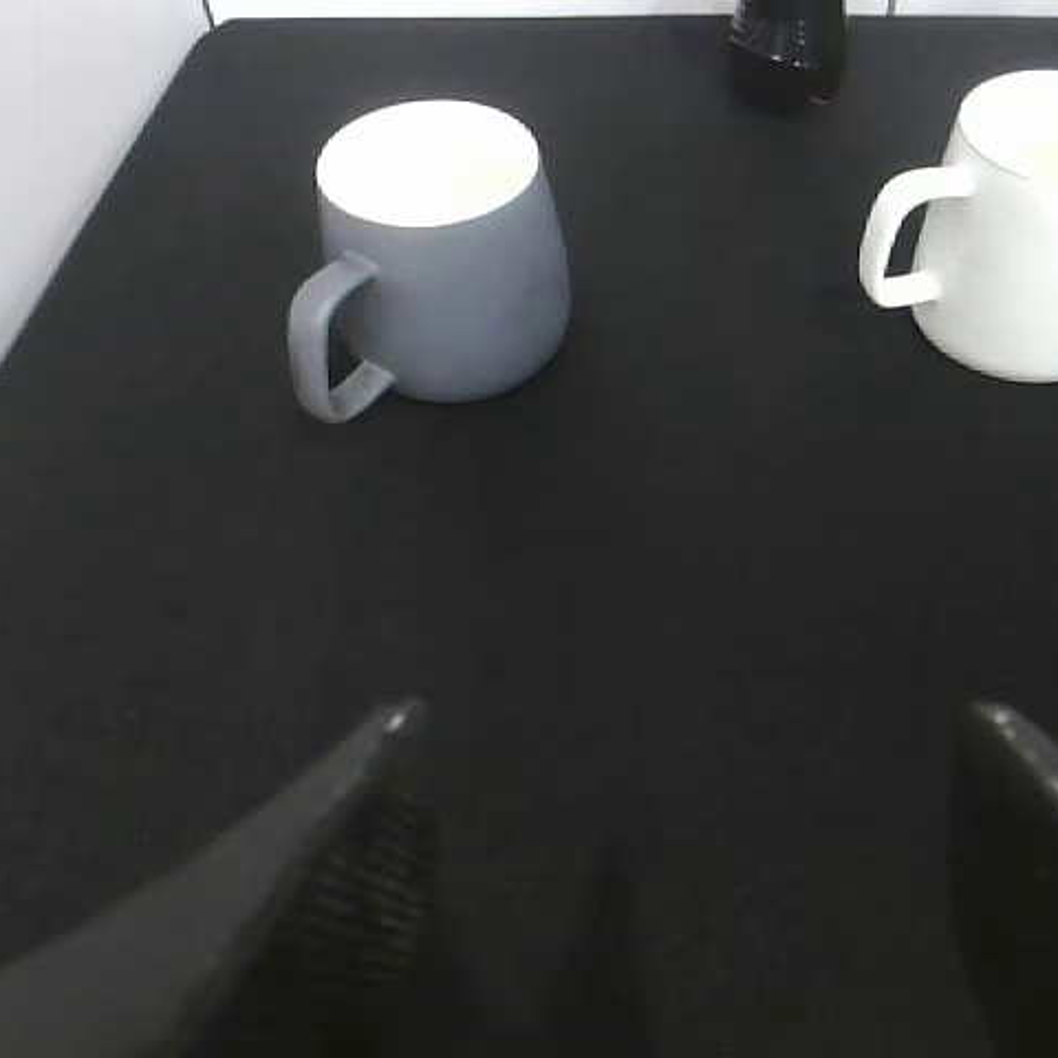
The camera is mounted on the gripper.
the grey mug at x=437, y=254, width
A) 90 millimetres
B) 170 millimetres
A
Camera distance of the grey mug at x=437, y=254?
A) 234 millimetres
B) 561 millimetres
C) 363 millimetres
C
